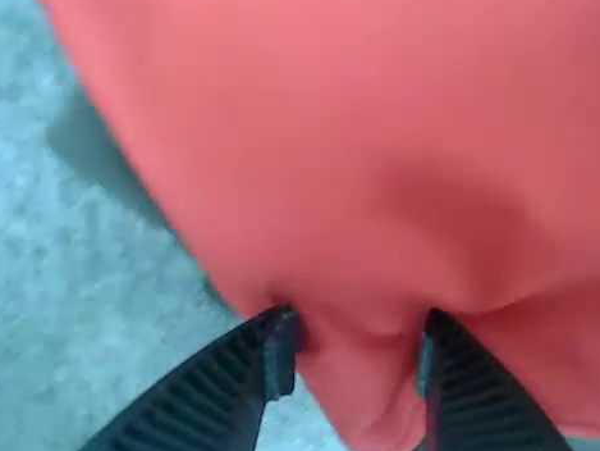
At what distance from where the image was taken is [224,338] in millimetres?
119

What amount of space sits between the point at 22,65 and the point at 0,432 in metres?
0.126

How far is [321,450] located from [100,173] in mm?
109

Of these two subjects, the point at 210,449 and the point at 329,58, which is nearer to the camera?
the point at 210,449

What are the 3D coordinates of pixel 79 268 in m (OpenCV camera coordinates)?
(-0.061, 0.012, 0.163)

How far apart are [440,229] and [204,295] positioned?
6.9 centimetres

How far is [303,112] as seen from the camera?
0.128m

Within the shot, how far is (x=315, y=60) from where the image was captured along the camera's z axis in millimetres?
123

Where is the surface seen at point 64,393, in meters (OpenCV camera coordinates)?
(-0.074, 0.053, 0.185)

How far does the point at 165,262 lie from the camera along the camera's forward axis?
0.523 ft

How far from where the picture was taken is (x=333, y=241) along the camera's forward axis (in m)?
0.138

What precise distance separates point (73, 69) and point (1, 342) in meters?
0.092

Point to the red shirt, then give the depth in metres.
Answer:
[421, 127], 0.126 metres

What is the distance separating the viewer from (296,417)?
181mm

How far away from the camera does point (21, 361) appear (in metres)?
0.181

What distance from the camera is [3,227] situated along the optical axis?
0.159 metres

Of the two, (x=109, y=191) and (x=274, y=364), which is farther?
(x=109, y=191)

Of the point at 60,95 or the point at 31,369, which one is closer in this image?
the point at 60,95
